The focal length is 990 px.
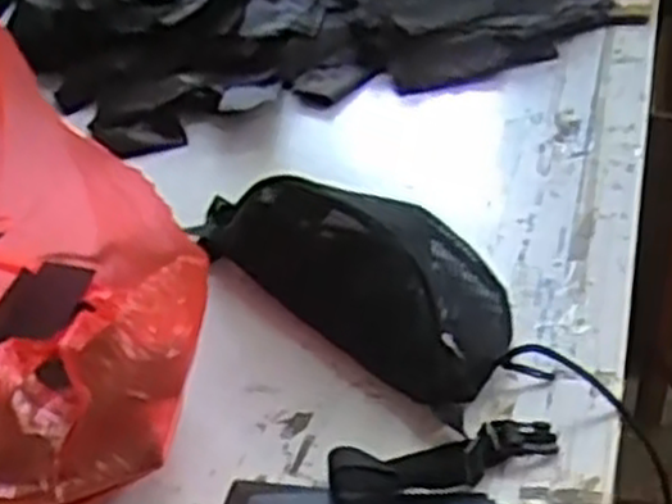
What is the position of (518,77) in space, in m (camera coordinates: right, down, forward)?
(0.195, -0.186, 1.059)

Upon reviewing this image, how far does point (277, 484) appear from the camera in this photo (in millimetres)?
641

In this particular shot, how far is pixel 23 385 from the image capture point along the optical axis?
612mm

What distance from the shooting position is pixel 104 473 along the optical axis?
0.60m

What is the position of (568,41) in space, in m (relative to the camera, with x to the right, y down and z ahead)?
(0.258, -0.233, 1.100)

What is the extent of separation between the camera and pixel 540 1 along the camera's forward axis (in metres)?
1.11

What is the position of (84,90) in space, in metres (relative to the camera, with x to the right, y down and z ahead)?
(-0.282, -0.181, 1.138)

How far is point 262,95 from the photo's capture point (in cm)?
101.2

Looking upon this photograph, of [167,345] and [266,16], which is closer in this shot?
[167,345]

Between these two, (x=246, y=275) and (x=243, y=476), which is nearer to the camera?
(x=243, y=476)

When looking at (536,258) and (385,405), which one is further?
(536,258)

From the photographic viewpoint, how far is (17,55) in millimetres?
745

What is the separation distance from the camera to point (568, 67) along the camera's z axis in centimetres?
106.5

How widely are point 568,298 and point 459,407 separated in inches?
6.12

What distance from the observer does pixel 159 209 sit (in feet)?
2.29

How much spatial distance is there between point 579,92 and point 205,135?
0.39m

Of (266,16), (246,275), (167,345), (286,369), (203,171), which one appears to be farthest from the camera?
(266,16)

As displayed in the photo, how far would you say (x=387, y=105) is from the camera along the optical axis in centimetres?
105.8

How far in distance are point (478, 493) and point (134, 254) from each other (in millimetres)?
377

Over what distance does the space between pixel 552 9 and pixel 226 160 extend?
0.42 metres

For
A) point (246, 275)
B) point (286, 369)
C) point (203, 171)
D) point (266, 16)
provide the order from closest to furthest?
1. point (286, 369)
2. point (246, 275)
3. point (203, 171)
4. point (266, 16)

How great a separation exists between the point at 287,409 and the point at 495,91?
0.49 meters

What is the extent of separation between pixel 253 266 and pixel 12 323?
190mm
